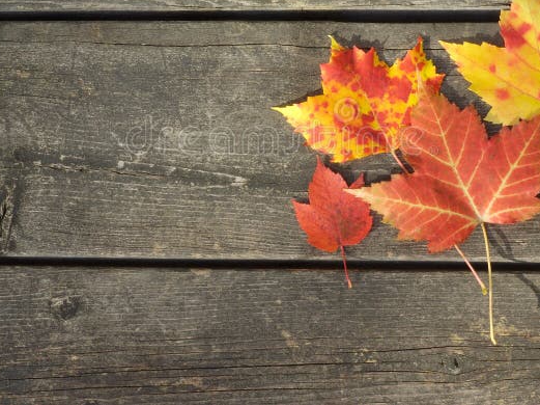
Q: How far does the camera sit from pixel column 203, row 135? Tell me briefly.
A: The camera is 481 mm from pixel column 203, row 135.
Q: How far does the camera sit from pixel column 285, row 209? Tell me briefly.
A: The camera is 478 mm from pixel column 285, row 209.
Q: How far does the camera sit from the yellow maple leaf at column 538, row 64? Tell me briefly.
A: The camera is 445 mm from the yellow maple leaf at column 538, row 64.
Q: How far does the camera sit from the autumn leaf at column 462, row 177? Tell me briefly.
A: The camera is 445 mm from the autumn leaf at column 462, row 177.
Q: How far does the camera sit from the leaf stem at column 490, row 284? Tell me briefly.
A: The camera is 470 mm from the leaf stem at column 490, row 284.
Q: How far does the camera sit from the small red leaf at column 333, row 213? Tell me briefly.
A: The camera is 466 mm from the small red leaf at column 333, row 213.
